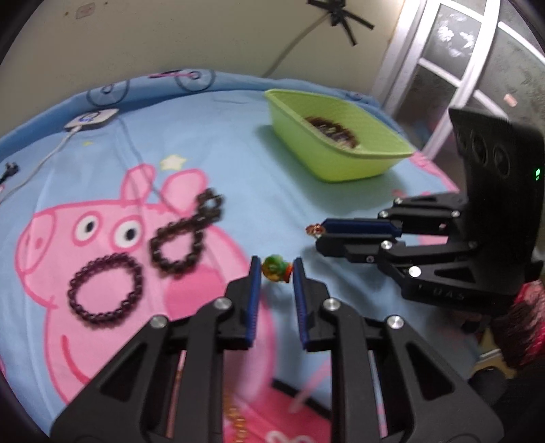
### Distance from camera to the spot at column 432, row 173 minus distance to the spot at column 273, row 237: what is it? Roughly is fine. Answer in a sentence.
The distance from the camera to the spot at column 432, row 173 exceeds that to the spot at column 273, row 237 by 18 cm.

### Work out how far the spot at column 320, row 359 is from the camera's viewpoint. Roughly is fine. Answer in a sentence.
As far as I can tell, the spot at column 320, row 359 is 11 cm from the camera.

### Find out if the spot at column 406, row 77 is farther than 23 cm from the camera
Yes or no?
yes

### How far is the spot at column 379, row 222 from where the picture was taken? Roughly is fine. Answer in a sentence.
The spot at column 379, row 222 has a depth from the camera of 13 cm.

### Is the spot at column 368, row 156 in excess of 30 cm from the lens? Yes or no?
no

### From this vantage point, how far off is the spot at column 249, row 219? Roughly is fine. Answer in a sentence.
In camera coordinates, the spot at column 249, row 219 has a depth of 17 cm.

